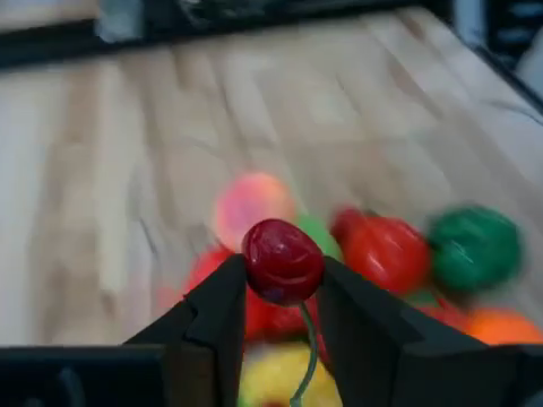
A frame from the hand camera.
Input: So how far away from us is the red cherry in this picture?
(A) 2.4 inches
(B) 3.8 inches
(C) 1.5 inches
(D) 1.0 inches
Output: B
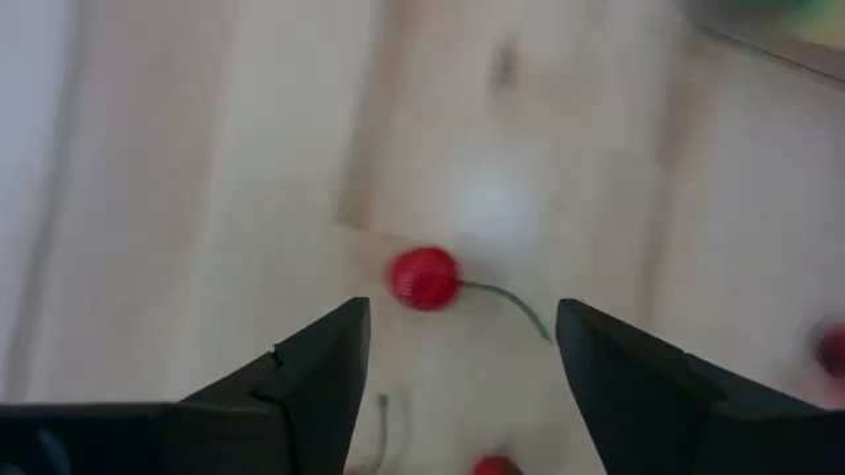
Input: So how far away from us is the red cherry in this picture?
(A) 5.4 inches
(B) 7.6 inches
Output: A
